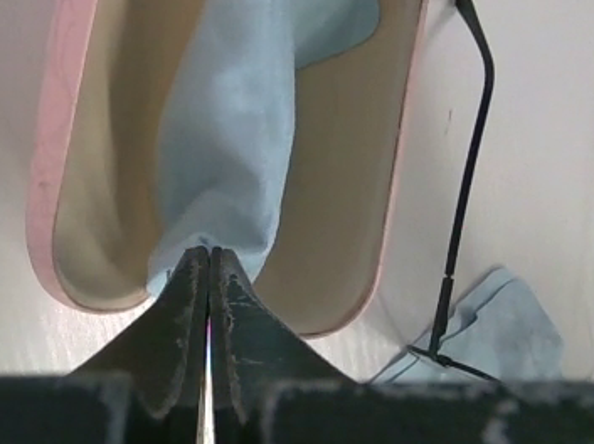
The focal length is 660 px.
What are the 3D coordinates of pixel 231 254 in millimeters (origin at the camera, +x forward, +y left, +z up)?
(143, 14, -7)

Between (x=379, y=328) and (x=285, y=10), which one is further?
(x=379, y=328)

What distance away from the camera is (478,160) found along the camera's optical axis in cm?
27.0

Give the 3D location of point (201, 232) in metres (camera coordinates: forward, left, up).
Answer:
(0.152, 0.023, -0.002)

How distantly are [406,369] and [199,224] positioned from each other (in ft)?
0.43

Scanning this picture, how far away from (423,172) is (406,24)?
0.242ft

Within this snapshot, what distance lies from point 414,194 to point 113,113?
12.3 cm

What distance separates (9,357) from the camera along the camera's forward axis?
18.1cm

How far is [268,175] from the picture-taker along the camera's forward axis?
16.3 cm

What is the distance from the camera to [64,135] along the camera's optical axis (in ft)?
0.46

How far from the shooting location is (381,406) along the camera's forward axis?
3.5 centimetres

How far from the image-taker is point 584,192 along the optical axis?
0.991 ft

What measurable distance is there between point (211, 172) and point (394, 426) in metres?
0.13

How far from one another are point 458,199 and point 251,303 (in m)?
0.17

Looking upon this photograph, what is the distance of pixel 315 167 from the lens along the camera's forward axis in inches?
7.84

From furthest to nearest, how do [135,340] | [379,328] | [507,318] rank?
[507,318]
[379,328]
[135,340]

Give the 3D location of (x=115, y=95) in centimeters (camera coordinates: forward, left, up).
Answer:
(17.8, 5.1, 3.6)

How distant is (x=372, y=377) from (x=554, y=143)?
129 mm

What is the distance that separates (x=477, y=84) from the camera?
267 mm

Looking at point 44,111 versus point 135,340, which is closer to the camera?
point 135,340

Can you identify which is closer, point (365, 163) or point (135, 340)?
point (135, 340)

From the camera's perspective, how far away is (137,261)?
18.1 cm

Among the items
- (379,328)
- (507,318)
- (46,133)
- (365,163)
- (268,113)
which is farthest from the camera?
(507,318)
